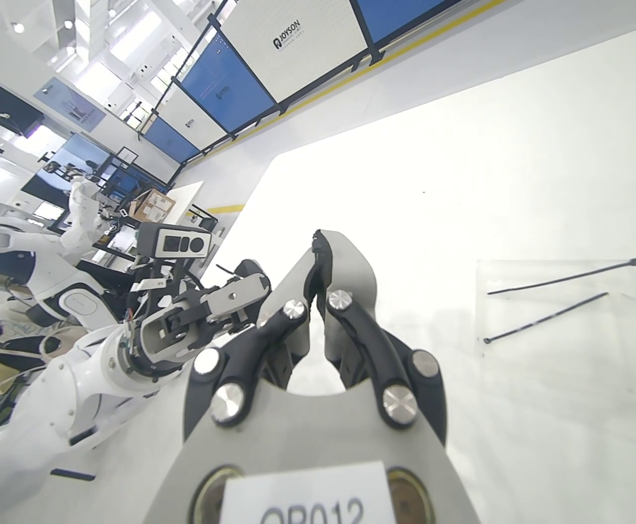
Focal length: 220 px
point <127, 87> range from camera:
377 centimetres
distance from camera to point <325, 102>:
225 centimetres
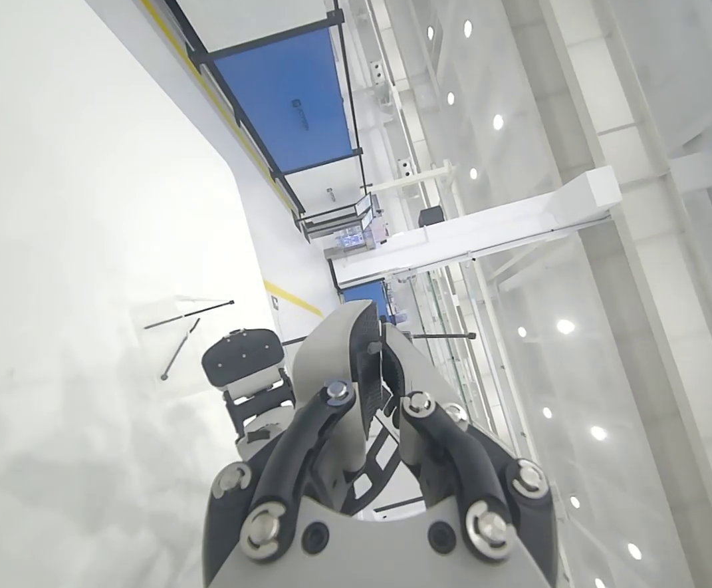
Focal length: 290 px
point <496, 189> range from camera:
393 centimetres
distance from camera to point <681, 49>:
235 centimetres
